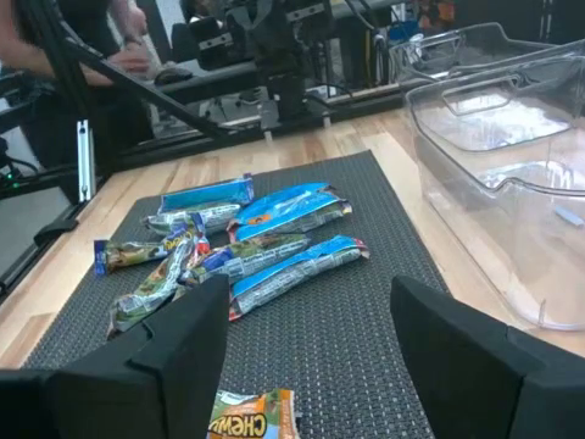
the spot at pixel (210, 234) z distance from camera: 44.5cm
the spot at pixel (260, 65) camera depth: 66.6cm
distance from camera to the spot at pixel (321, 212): 40.9cm
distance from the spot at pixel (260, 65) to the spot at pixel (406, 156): 30.1cm
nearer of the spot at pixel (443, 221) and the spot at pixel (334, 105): the spot at pixel (443, 221)
